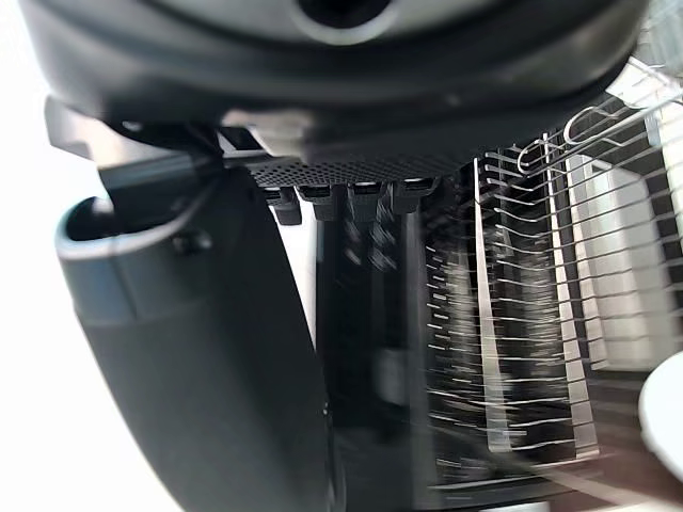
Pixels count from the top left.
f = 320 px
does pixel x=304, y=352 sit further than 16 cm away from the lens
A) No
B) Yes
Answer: A)
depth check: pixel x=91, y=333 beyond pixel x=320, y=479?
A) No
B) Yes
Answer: A)
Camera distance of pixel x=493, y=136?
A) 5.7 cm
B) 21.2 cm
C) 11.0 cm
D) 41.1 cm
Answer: A)
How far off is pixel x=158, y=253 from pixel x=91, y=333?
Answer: 1.8 cm
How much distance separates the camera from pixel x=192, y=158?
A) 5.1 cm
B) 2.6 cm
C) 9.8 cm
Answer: A)
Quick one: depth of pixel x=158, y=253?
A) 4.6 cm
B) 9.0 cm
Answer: A)
